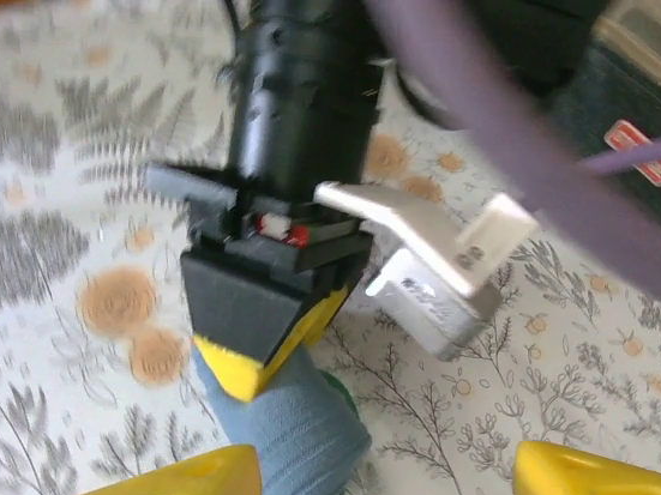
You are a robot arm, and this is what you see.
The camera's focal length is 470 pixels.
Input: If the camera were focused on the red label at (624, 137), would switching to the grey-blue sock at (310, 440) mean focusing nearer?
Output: Yes.
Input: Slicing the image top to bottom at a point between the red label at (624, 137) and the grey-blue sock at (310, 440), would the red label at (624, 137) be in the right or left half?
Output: Right.
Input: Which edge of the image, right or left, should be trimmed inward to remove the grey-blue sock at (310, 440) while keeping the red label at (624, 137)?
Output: Left.
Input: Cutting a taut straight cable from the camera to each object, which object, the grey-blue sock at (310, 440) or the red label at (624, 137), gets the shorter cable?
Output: The grey-blue sock.
